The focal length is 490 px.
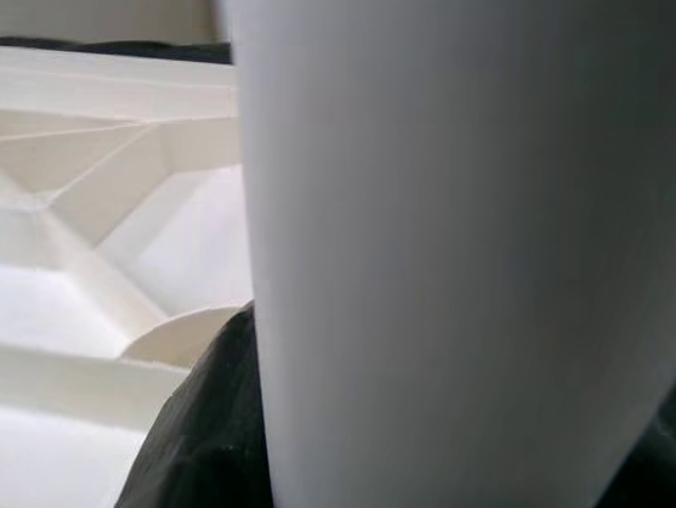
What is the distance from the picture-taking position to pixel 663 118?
40 mm

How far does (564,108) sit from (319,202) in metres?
0.024

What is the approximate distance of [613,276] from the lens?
1.85 inches

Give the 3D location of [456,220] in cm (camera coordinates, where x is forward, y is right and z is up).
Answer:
(4.7, 1.2, 0.3)

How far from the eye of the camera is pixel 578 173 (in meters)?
0.042

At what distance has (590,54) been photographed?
0.038m

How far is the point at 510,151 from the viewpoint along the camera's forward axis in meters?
0.043

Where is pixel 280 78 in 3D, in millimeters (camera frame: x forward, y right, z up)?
(47, -5, 17)

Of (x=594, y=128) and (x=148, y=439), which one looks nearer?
(x=594, y=128)

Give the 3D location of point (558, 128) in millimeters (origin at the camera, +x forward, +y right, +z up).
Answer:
(41, 19, 11)

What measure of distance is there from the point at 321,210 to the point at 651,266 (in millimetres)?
33

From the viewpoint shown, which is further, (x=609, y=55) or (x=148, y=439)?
(x=148, y=439)

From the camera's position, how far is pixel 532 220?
0.148ft

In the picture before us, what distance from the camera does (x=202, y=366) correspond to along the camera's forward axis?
0.223 feet

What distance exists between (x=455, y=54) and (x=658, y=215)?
0.024 metres

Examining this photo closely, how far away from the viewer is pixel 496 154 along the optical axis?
0.143 ft

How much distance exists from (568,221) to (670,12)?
0.018 meters

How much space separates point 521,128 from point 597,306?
0.020 metres

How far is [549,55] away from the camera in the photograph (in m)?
0.039
